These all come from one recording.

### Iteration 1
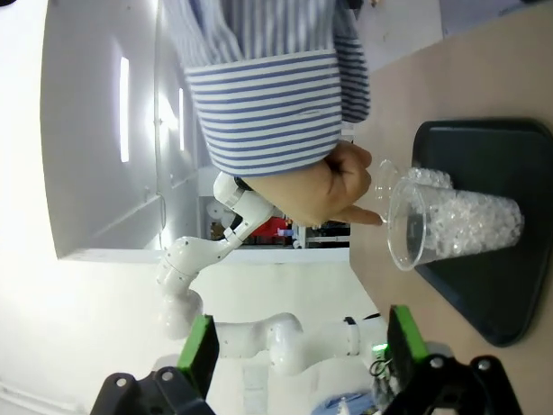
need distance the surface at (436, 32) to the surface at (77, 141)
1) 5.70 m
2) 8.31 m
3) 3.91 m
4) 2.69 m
4

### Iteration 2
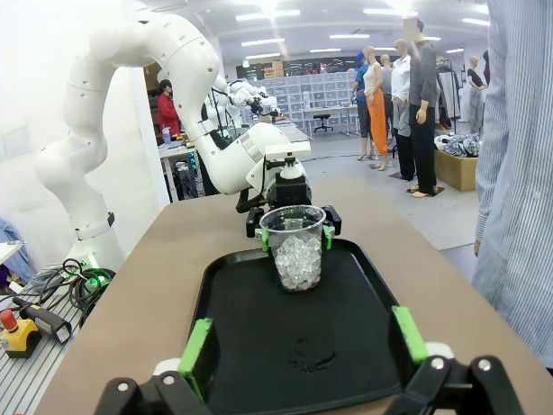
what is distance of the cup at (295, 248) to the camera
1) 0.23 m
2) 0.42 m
2
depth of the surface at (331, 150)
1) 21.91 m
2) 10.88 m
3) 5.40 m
3

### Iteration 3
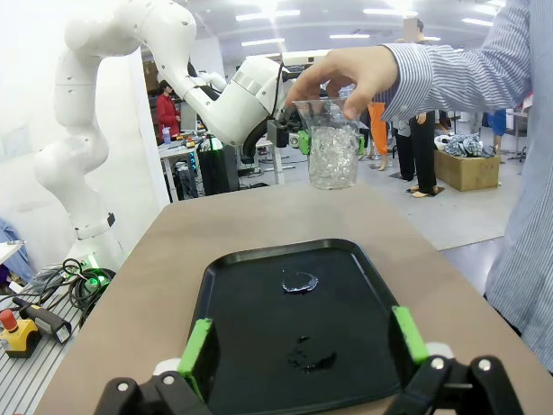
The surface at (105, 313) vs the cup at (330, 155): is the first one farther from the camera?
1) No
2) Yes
2
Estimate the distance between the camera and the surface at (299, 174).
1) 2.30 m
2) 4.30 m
2
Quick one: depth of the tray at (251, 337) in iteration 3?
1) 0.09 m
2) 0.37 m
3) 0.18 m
2
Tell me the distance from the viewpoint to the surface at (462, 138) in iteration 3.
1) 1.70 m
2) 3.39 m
2
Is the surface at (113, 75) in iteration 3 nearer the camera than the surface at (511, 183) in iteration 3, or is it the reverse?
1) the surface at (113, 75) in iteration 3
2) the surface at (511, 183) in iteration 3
1
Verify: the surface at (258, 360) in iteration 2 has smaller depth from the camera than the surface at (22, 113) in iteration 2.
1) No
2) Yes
2
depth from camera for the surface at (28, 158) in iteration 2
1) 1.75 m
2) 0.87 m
1
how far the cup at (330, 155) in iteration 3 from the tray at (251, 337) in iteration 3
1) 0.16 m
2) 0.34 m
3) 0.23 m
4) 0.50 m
3
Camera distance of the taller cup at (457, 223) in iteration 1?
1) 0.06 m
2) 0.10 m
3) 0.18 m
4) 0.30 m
4
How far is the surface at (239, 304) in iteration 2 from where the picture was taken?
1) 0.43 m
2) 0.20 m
1
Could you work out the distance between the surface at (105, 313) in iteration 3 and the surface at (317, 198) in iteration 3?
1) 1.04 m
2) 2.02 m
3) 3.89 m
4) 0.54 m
4
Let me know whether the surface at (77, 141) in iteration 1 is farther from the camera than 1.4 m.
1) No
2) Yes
2
